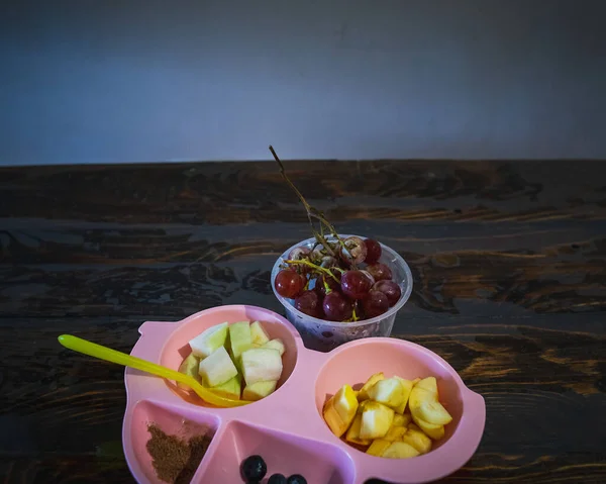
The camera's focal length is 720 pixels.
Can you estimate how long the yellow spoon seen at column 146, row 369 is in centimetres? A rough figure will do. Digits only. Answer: 12
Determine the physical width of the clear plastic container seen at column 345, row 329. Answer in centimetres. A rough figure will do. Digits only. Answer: 9
